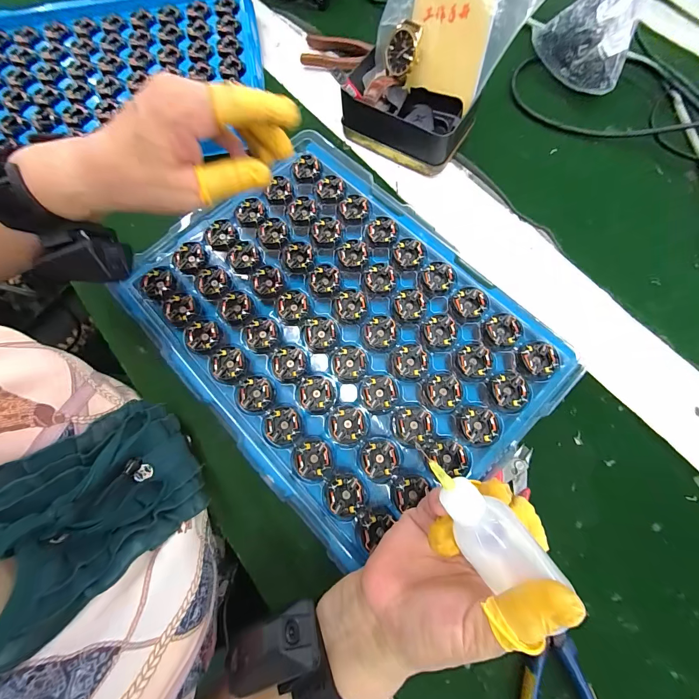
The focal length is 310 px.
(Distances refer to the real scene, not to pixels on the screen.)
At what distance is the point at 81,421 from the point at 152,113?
196 mm

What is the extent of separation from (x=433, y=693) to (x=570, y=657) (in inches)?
4.21

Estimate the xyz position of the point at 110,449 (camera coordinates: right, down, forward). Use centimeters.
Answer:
(-15.4, 6.4, 19.9)

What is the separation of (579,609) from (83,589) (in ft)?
0.80

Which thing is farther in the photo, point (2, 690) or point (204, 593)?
point (204, 593)

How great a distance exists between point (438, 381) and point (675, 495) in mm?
227

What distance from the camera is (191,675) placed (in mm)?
198

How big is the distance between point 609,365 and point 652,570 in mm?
173

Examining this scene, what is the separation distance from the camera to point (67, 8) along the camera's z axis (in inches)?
16.16

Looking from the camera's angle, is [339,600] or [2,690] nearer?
[2,690]

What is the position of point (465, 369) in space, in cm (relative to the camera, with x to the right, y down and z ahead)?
(10.1, 1.8, 27.3)

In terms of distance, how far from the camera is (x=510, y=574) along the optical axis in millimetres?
164

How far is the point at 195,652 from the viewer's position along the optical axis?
0.20 m

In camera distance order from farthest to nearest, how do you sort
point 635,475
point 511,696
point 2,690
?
point 635,475 → point 511,696 → point 2,690

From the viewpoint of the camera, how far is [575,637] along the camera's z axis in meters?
0.24

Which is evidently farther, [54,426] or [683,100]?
[683,100]

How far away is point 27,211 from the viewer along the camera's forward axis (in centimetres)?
21.1

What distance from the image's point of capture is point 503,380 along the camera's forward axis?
0.890ft

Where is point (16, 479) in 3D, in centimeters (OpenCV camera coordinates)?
(-17.9, 7.0, 16.7)

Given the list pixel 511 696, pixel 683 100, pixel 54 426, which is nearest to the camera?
pixel 54 426

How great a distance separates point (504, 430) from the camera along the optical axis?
26.2 cm

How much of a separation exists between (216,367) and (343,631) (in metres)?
0.22

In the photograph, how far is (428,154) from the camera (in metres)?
0.34
